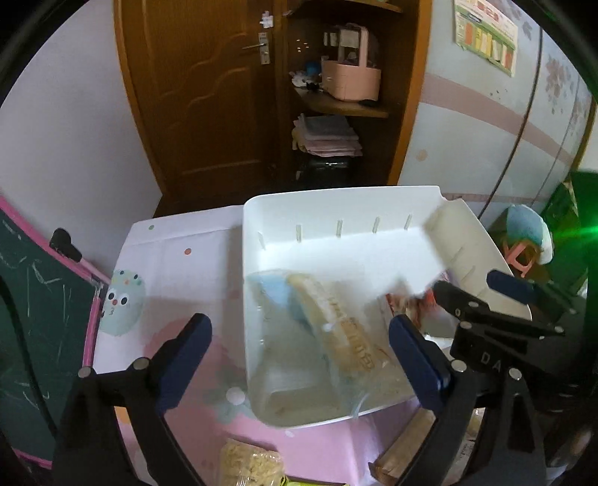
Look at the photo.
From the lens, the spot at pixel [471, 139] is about 68.1 cm away.
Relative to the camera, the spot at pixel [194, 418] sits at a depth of 18.9 cm.
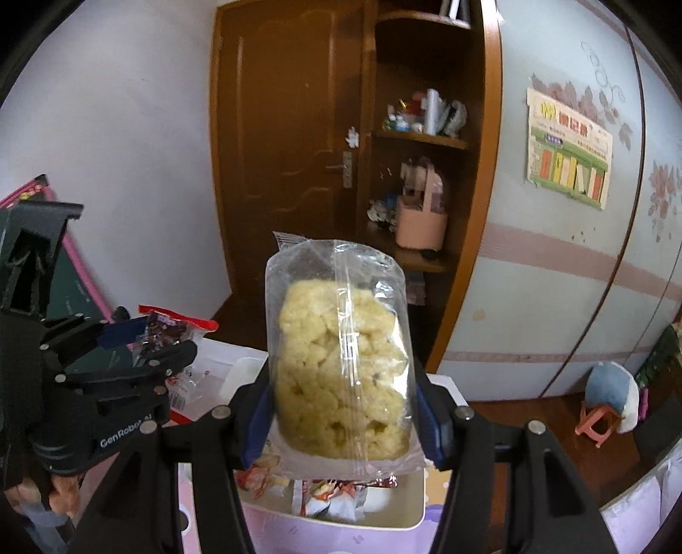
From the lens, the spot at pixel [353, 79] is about 95.9 cm away.
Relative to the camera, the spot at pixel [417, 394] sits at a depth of 9.0 cm.
